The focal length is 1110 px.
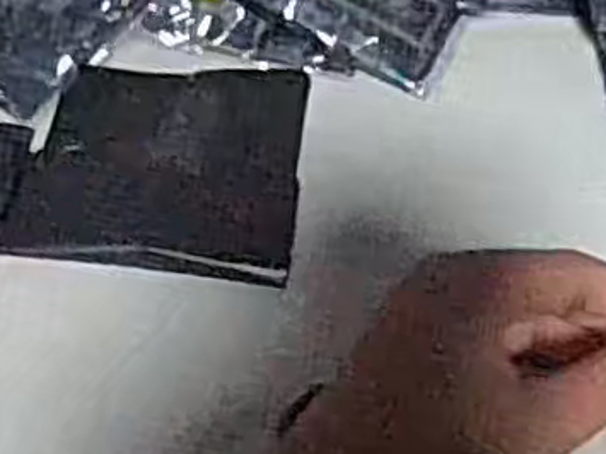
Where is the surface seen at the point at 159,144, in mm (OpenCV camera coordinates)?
(-74, -43, 577)

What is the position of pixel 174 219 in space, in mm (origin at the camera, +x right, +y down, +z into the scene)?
(-64, -4, 553)

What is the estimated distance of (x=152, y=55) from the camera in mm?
611

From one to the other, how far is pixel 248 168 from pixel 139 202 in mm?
58

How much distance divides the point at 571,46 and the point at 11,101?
31.1 centimetres

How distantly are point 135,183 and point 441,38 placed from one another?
191 millimetres

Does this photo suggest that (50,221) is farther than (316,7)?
No

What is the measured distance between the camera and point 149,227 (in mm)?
551

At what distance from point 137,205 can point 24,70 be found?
0.11 meters

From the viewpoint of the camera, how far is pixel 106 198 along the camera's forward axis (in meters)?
0.55

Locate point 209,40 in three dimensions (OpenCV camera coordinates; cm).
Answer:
(-5.3, -10.5, 62.1)

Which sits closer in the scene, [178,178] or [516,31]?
[178,178]

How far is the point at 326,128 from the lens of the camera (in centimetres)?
58.7

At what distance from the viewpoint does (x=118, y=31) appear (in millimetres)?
613

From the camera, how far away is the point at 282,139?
1.908 ft

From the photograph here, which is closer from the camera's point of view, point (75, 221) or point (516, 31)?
point (75, 221)

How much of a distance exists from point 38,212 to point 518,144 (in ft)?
0.82

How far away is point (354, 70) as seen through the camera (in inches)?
24.18

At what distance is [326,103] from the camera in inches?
23.49

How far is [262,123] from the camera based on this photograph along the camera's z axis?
1.926 ft

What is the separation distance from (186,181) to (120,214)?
0.123ft
